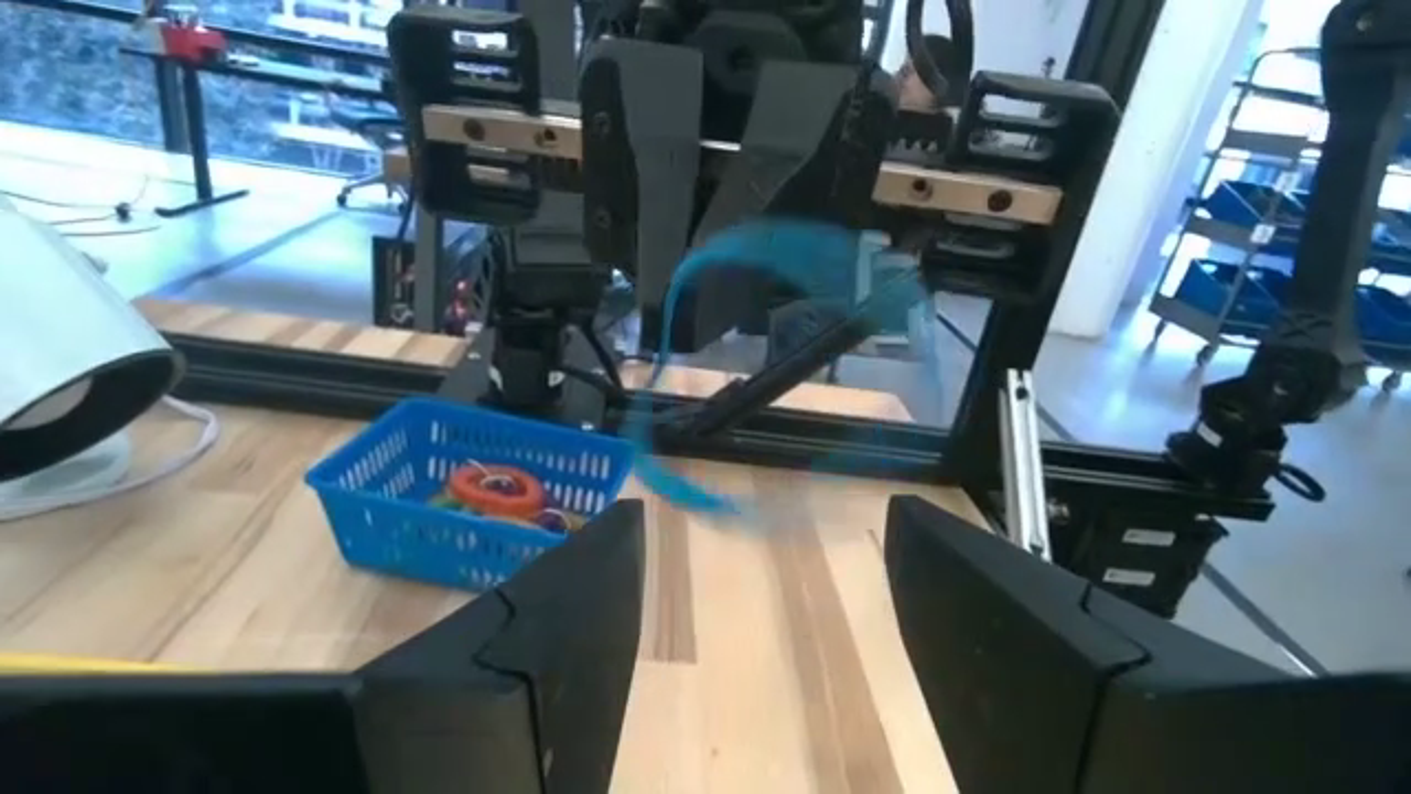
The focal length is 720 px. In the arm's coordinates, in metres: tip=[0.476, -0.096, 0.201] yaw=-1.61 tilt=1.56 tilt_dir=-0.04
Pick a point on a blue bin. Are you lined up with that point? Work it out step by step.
Blue bin: pixel (408, 539)
Going straight down, the gripper lands: below the image
Gap right in the image ~ -0.143 m
Gap up in the image ~ 0.223 m
Image right, in the arm's axes = (cos(yaw), sin(yaw)) = (cos(-1.61), sin(-1.61)) = (-0.039, -0.999)
Image up, in the arm's axes = (-sin(yaw), cos(yaw)) = (0.999, -0.039)
Move = gap right * image right + gap up * image up = -0.143 * (-0.039, -0.999) + 0.223 * (0.999, -0.039) = (0.228, 0.134) m
Goal = tip + move = (0.476, -0.096) + (0.228, 0.134) = (0.704, 0.038) m
Distance to move = sqrt(0.228**2 + 0.134**2) = 0.264 m
Lined up (within 0.02 m)? 0.264 >= 0.02, so no
